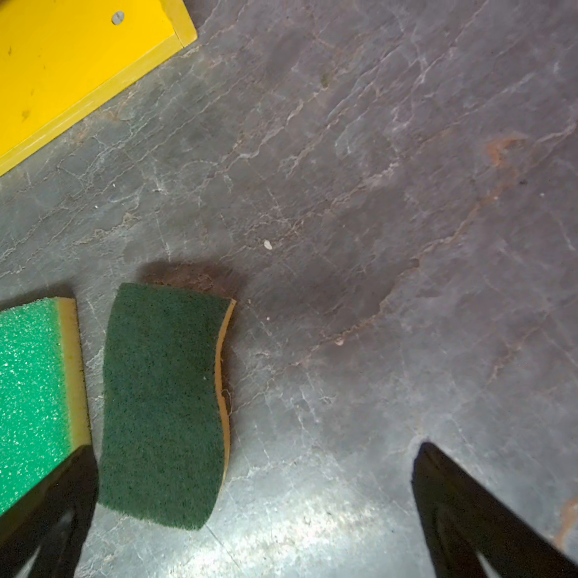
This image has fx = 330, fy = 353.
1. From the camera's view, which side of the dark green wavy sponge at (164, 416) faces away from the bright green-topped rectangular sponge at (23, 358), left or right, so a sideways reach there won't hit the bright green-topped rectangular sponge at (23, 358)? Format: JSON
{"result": "right"}
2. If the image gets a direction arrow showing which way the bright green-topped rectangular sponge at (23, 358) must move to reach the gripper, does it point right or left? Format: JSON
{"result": "right"}
